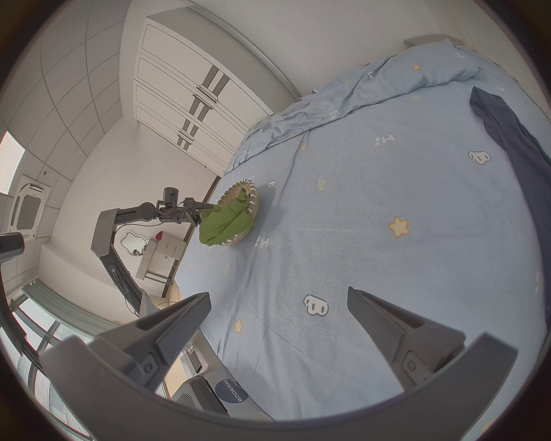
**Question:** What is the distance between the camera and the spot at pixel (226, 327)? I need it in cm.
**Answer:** That's 36.4 centimeters.

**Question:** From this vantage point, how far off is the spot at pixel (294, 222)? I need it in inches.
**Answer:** It's roughly 15.3 inches from the lens.

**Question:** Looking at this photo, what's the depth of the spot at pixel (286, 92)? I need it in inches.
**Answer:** The camera is 47.4 inches from the spot at pixel (286, 92).

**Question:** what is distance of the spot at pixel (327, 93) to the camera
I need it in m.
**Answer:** I'd say 0.516 meters.

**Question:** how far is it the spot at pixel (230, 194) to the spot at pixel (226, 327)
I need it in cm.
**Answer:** It's about 50.9 centimeters.

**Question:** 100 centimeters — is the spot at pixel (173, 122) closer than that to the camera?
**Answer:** nope

